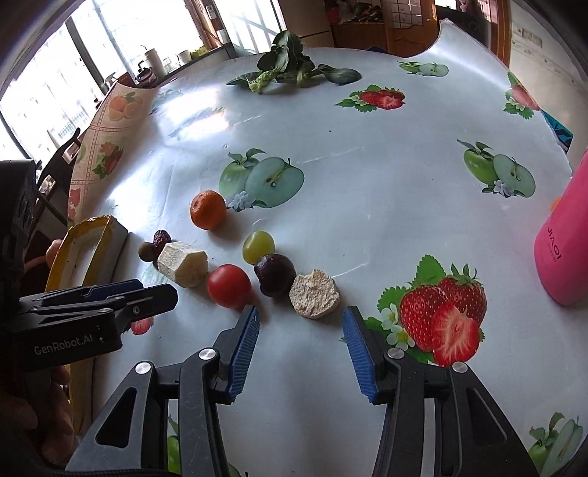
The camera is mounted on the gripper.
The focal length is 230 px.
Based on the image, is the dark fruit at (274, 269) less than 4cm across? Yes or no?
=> yes
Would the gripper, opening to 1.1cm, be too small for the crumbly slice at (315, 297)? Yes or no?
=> yes
